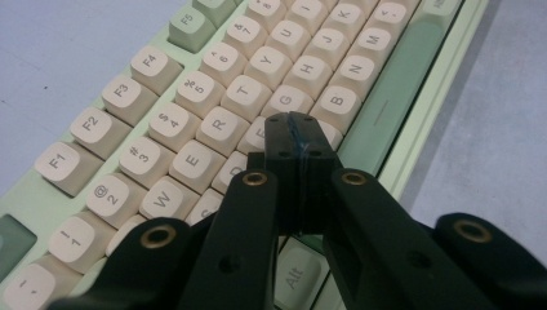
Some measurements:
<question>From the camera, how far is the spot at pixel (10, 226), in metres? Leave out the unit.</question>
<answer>0.107</answer>
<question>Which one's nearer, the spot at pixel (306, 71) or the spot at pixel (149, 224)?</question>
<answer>spot at pixel (149, 224)</answer>
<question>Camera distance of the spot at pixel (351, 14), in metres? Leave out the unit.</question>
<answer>0.136</answer>
